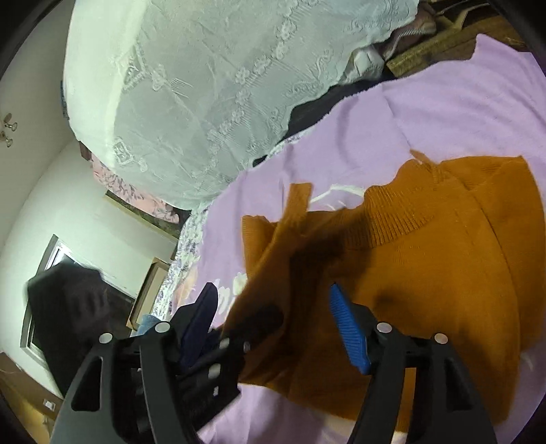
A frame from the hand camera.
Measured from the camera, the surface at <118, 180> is 1250mm away.
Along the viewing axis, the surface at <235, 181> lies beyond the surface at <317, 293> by 404mm.
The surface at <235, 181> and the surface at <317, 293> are 476mm apart.
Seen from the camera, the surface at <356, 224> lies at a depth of 178mm.
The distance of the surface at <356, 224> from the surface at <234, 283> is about 237mm.
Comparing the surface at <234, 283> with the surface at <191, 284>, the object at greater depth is the surface at <191, 284>.
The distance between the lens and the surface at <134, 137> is 644mm.
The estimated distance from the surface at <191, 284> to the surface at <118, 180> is 1285mm.
